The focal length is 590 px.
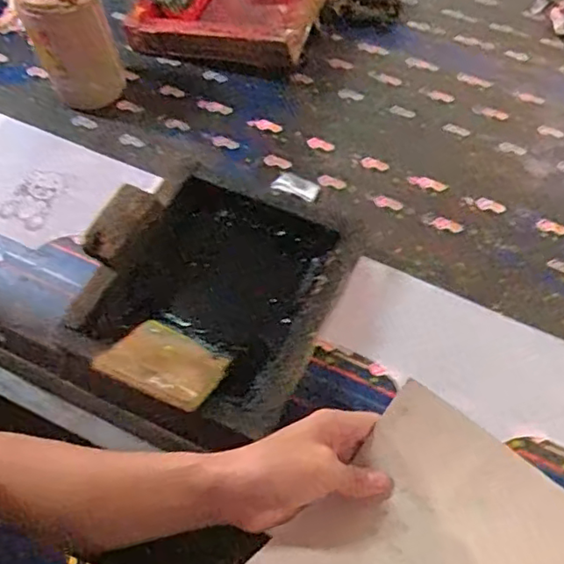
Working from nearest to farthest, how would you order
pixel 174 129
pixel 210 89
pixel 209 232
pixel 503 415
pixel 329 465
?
pixel 329 465 < pixel 503 415 < pixel 209 232 < pixel 174 129 < pixel 210 89

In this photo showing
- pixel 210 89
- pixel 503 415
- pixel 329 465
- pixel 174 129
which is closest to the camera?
pixel 329 465

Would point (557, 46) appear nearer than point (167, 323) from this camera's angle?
No

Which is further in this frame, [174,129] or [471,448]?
[174,129]

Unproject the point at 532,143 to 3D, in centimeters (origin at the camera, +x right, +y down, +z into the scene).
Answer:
(32.9, -18.2, 75.8)

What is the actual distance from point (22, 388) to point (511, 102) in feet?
2.313

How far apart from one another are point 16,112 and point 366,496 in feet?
2.194

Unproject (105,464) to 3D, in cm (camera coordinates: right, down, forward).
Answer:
(-12.6, 13.0, 43.5)

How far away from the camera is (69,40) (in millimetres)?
707

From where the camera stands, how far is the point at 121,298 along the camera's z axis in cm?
63.1

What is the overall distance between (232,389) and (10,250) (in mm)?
320

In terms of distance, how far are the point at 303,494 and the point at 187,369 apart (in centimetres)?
20.6

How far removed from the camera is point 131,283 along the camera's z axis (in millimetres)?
637

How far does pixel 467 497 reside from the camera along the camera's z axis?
0.404 meters

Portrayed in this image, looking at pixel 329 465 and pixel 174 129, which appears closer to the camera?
pixel 329 465

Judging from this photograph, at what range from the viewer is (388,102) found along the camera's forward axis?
2.637 feet

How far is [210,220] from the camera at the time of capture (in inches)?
26.83

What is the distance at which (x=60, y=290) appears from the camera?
2.213 ft

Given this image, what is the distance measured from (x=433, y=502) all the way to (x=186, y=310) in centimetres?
33.9

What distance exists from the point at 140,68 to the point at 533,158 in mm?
566

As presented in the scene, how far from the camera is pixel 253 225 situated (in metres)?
0.688

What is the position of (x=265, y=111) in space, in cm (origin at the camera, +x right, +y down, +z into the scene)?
(-2.3, -23.7, 81.8)

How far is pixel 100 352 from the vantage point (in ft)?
1.910
